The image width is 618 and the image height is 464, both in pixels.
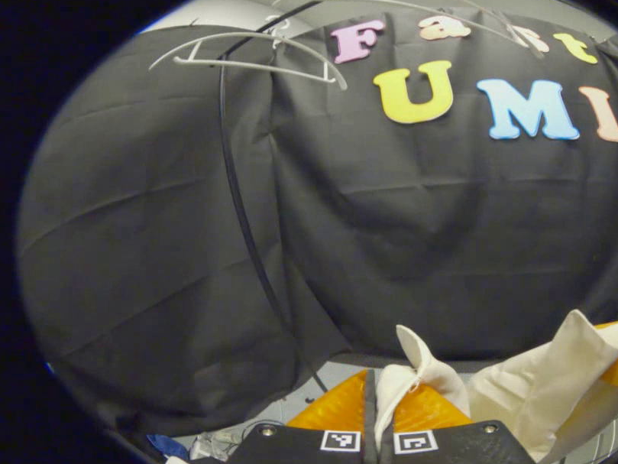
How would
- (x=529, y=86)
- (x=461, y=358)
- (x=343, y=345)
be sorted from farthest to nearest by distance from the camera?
1. (x=343, y=345)
2. (x=461, y=358)
3. (x=529, y=86)

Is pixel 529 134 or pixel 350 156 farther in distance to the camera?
pixel 350 156

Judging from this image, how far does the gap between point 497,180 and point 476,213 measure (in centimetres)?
15.4

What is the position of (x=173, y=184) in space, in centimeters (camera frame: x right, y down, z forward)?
(-49.7, -19.1, 76.0)

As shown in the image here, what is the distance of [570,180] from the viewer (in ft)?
1.429

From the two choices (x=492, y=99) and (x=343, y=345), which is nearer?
(x=492, y=99)

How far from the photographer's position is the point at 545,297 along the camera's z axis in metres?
0.560

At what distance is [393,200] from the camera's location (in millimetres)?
821

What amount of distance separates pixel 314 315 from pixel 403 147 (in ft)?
3.073

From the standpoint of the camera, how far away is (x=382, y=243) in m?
0.912

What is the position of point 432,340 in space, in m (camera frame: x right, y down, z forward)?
(0.524, 0.554, 0.882)

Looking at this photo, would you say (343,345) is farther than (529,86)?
Yes

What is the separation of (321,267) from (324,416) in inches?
39.62

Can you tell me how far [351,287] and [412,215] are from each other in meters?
0.452

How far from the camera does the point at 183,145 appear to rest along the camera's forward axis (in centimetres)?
77.6

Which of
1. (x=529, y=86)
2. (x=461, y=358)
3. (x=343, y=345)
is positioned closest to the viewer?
(x=529, y=86)

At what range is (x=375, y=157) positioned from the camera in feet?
2.723

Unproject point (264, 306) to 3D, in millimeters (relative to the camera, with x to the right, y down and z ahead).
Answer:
(-200, 347, 979)

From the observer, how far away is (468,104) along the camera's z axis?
60.0 centimetres

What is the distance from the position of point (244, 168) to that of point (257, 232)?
0.973 feet

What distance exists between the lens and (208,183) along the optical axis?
860mm

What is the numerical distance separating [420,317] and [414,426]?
3.188 ft

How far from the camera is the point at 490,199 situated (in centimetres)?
64.2
